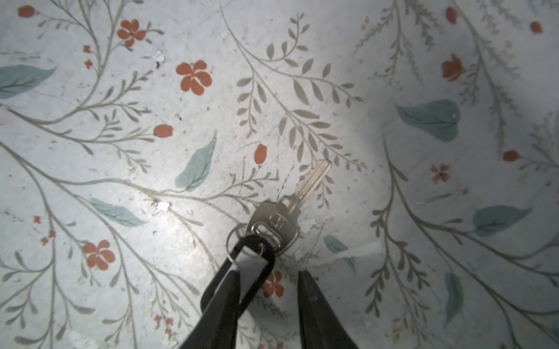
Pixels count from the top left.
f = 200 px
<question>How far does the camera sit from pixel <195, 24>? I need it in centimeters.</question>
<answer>9.6 centimeters.</answer>
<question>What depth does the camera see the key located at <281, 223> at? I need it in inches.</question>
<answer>3.9 inches.</answer>
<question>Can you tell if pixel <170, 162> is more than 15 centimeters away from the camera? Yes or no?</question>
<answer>No.</answer>
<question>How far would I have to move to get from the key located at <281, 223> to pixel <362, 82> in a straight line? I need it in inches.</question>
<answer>3.1 inches.</answer>
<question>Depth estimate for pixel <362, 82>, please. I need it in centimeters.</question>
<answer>9.8 centimeters.</answer>
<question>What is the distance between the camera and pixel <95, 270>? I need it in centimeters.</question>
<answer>9.9 centimeters.</answer>
